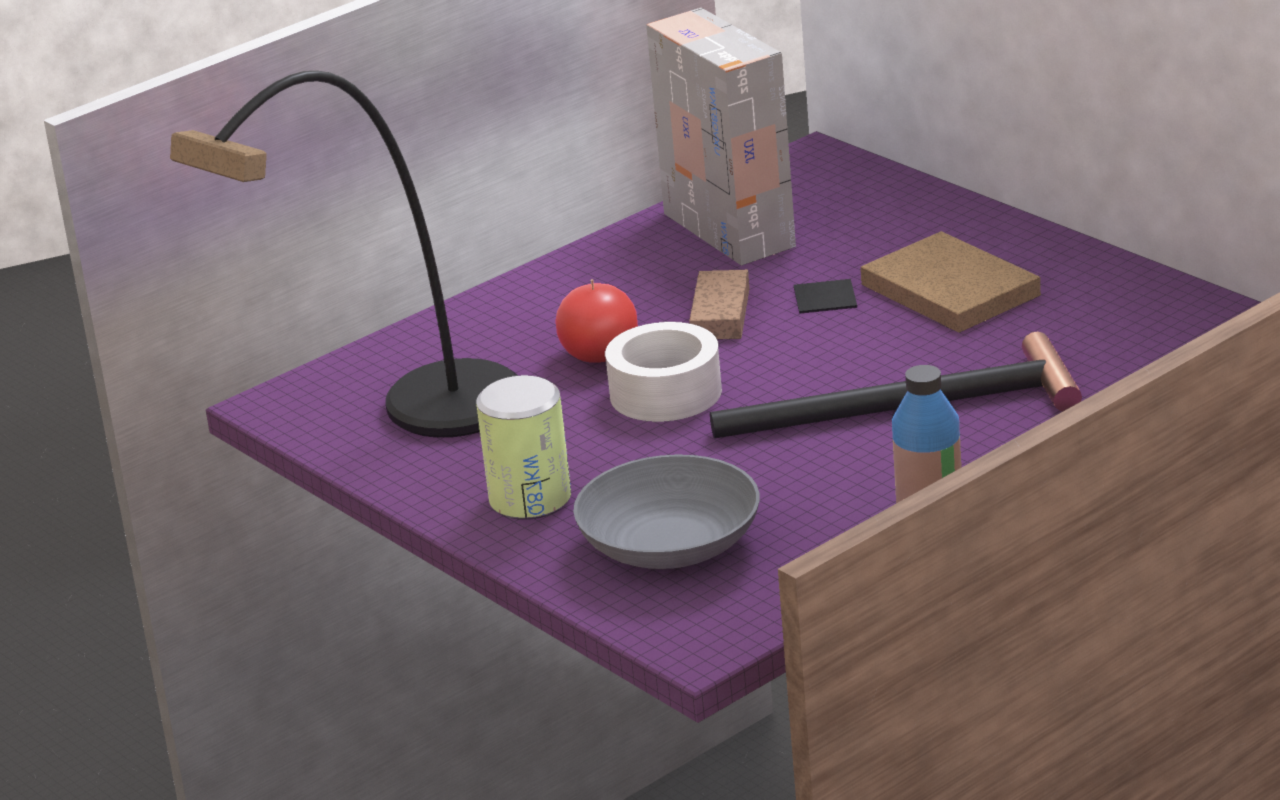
What's the camera depth reading for the tile at (825, 296) (metres)? Answer in a sentence.
Its depth is about 3.14 metres.
What distance separates the box at (722, 134) from the camera (metres)? Answer in a sentence.
That's 3.17 metres.
The spot at pixel (981, 309) — depth (metres)? Answer in a sentence.
The depth is 3.07 metres.
What's the z-distance of the spot at pixel (706, 470) from the camera (metres)? Answer in a sentence.
That's 2.81 metres.
Tell me the distance from the camera to the spot at pixel (655, 363). Report lengths in metres. Answer in a sentence.
The depth is 3.03 metres.
What depth does the camera see the spot at pixel (703, 133) at (metres)? Tell me briefly.
3.20 metres.
Which one's further back, the spot at pixel (778, 114) or the spot at pixel (556, 646)? Answer in a sentence.
The more distant is the spot at pixel (556, 646).
